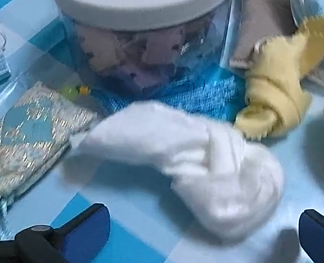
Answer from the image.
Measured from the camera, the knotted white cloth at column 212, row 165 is 149 millimetres away.
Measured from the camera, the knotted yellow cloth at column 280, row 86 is 171 millimetres away.
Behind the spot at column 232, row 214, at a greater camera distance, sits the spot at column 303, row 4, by 48 millimetres.
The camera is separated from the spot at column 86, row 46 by 174 millimetres.
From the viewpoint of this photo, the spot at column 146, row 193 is 171 millimetres away.
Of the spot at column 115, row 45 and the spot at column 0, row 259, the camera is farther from the spot at column 115, row 45.
